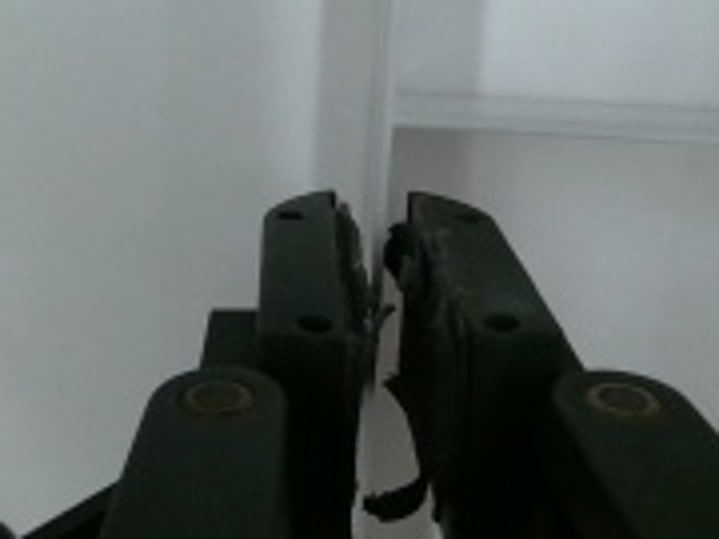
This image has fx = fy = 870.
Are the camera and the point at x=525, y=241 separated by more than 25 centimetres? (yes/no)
no
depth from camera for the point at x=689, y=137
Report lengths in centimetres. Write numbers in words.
eleven centimetres
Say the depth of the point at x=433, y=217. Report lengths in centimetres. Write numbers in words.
nine centimetres
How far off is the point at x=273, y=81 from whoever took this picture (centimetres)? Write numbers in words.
eleven centimetres
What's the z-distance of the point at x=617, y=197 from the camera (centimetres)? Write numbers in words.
twelve centimetres
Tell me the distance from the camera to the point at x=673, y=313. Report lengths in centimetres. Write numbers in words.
twelve centimetres
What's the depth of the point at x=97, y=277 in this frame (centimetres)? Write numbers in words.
twelve centimetres
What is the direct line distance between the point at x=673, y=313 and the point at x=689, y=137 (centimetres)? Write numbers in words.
three centimetres
